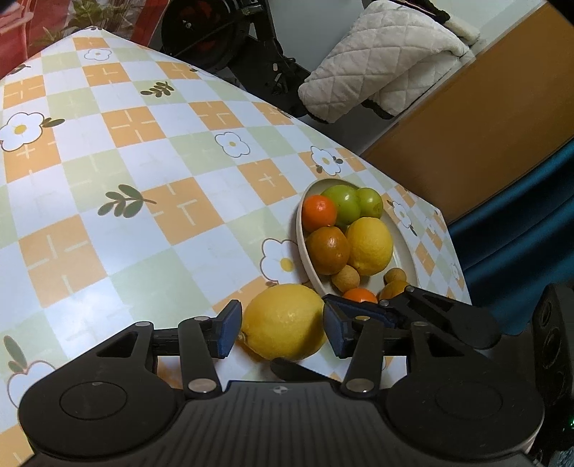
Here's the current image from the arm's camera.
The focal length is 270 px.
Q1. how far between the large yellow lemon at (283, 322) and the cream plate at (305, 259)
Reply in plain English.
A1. Around 3.3 inches, point to point.

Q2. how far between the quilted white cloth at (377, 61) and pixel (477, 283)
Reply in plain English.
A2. Around 26.1 inches, point to point.

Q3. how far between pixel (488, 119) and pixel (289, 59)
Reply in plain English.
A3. Around 23.4 inches, point to point.

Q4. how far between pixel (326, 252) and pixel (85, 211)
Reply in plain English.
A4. Around 7.9 inches, point to point.

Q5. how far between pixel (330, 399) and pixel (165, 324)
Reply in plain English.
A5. Around 5.7 inches, point to point.

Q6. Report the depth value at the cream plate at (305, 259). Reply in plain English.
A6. The camera is 9.2 inches from the cream plate at (305, 259).

